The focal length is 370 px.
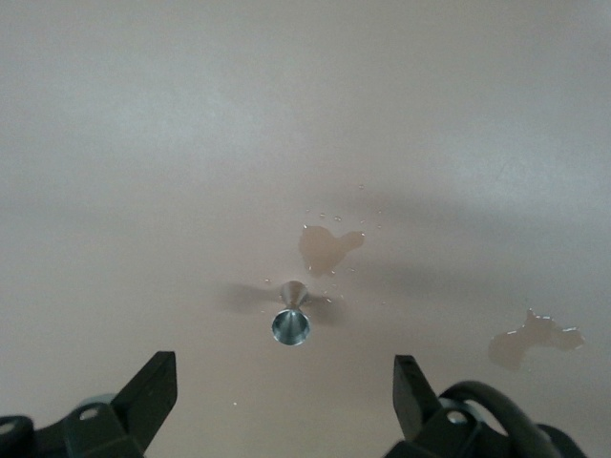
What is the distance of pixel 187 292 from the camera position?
56.5 cm

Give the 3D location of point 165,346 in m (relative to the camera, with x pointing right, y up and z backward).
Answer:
(-0.226, -0.180, -0.583)

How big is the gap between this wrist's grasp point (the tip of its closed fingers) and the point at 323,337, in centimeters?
43.0

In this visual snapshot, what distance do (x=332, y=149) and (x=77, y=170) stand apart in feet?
1.207

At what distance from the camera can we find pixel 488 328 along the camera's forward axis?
1.900ft

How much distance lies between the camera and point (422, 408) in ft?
0.376

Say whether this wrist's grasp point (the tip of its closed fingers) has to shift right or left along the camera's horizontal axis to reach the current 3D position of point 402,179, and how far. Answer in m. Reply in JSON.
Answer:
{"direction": "right", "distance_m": 0.146}

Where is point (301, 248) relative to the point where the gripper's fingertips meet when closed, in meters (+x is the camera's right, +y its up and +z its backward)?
(0.000, 0.039, -0.388)

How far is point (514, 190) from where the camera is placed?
1.763ft

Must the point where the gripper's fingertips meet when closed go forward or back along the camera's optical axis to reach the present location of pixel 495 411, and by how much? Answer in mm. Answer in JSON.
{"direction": "forward", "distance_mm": 20}

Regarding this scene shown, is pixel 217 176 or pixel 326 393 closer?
pixel 217 176

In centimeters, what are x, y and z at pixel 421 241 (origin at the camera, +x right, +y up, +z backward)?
(16.8, -1.3, -55.1)

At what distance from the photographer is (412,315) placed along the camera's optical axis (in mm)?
574

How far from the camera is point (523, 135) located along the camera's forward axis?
0.522 metres

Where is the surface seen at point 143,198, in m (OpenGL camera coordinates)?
(-0.240, 0.050, -0.537)

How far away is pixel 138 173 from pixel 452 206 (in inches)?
18.00

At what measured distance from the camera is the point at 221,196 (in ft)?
1.761

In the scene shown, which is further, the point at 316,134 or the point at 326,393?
the point at 326,393

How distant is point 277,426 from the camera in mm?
611

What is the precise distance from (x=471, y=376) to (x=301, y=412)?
283 millimetres

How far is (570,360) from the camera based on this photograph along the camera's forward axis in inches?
23.23

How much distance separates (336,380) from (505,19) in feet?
1.896

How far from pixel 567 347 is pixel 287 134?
552 mm

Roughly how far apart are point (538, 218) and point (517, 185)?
60 mm
